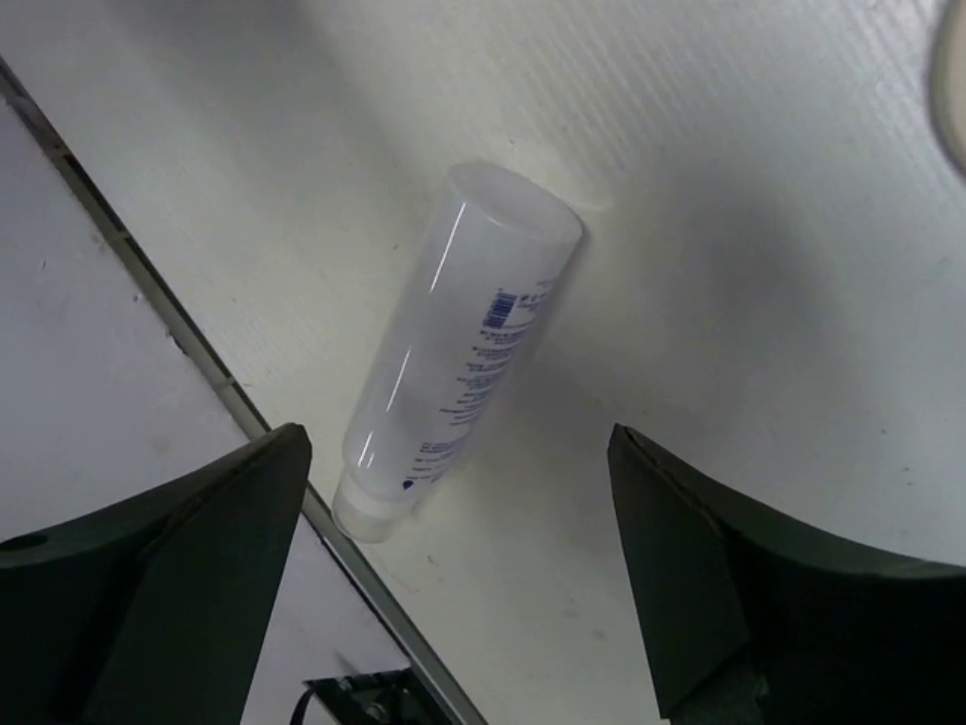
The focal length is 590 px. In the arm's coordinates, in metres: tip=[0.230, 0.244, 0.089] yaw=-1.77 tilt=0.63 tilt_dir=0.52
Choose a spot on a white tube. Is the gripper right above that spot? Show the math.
White tube: pixel (461, 340)
Going straight down, the gripper lands at: (561, 337)
Offset right in the picture ≈ -0.022 m
Offset up in the picture ≈ 0.007 m
Picture right, in the arm's axes = (cos(yaw), sin(yaw)) = (cos(-1.77), sin(-1.77)) = (-0.198, -0.980)
Picture up, in the arm's axes = (-sin(yaw), cos(yaw)) = (0.980, -0.198)
Move = offset right × picture right + offset up × picture up = -0.022 × (-0.198, -0.980) + 0.007 × (0.980, -0.198) = (0.011, 0.020) m
New position = tip + move = (0.230, 0.244) + (0.011, 0.020) = (0.241, 0.264) m
Length of the move = √(0.011² + 0.020²) = 0.023 m
Lined up (within 0.02 m)? 0.023 ≥ 0.02, so no
